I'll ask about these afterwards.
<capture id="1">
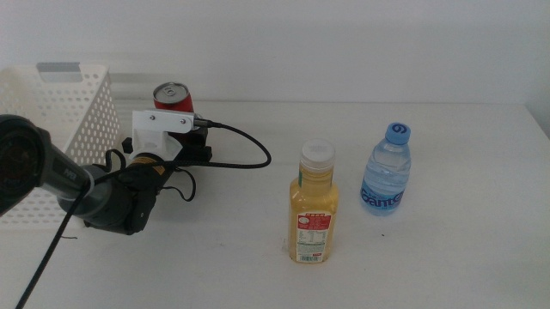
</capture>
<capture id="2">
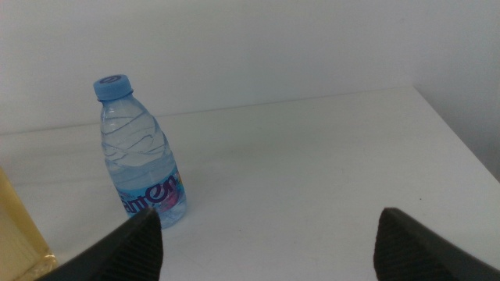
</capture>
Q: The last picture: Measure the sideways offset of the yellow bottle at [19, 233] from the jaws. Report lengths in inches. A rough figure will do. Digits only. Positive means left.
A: 9
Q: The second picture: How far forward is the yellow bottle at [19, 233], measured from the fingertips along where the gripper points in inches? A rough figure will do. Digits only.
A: 7
